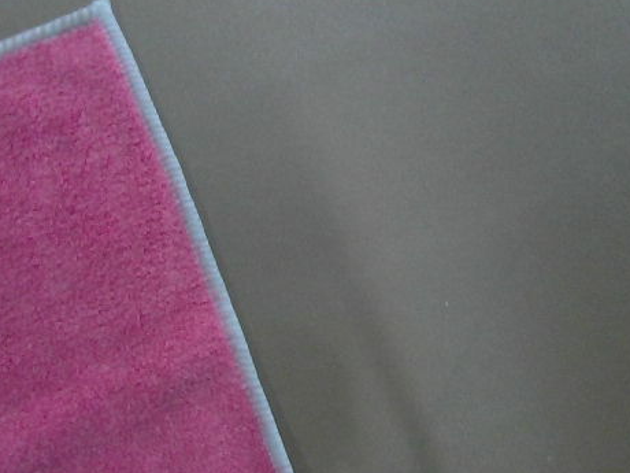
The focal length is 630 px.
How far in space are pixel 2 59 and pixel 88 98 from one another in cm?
3.9

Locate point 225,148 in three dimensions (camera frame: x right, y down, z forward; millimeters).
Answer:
(-35, -34, 246)

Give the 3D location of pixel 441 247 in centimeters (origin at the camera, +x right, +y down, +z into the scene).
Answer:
(4.8, 0.4, 24.5)

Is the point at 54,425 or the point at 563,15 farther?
the point at 563,15

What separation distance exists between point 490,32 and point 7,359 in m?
0.225

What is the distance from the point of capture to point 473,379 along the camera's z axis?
241 mm

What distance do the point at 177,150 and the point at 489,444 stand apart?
163 millimetres

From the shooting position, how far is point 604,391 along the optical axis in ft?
0.794

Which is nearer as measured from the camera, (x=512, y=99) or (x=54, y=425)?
(x=54, y=425)

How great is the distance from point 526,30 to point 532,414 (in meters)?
0.147

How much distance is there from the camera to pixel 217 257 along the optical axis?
24.2 centimetres

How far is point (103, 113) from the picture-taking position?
0.245 meters

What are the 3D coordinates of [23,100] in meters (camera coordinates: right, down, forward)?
(-0.114, -0.053, 0.244)

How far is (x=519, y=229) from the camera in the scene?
9.71 inches

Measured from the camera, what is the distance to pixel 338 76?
0.822ft

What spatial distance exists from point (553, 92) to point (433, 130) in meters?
0.049

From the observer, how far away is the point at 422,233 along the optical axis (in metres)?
0.245

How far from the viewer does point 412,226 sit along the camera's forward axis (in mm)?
246

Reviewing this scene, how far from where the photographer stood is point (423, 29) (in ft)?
0.830

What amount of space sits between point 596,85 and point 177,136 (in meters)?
0.163
